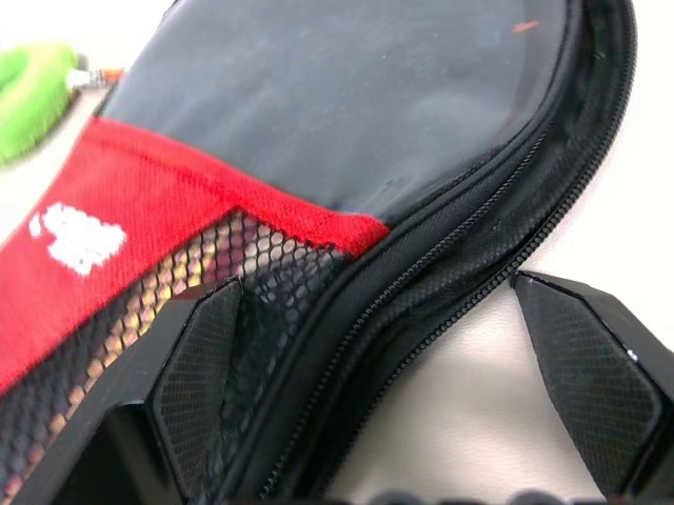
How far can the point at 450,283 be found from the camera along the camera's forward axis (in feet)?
0.304

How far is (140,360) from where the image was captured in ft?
0.209

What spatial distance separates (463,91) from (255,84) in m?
0.065

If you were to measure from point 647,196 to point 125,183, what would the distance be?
0.147m

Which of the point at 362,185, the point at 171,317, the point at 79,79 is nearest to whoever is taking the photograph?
the point at 171,317

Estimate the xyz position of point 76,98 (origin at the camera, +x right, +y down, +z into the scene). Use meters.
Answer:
(-0.143, -0.085, 0.228)

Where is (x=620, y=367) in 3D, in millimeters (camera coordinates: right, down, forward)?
(47, 19, 65)

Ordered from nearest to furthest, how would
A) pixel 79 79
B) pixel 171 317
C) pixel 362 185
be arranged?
pixel 171 317 → pixel 362 185 → pixel 79 79

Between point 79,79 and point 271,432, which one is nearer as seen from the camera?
point 271,432

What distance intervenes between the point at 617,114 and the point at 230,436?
12.6 cm

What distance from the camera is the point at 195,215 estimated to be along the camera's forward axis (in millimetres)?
113

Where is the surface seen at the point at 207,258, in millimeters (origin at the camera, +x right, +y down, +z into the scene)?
(-32, 2, 108)

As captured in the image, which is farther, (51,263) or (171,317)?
(51,263)

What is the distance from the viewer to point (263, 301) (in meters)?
0.096

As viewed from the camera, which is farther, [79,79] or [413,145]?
[79,79]

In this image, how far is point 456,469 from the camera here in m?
0.090

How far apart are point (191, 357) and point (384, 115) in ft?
0.271

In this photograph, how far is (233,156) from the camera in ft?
0.394

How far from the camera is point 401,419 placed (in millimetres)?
98

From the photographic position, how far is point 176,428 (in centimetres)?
6.4

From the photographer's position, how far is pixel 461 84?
0.379 ft

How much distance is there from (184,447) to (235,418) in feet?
0.066

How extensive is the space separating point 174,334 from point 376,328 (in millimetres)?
43
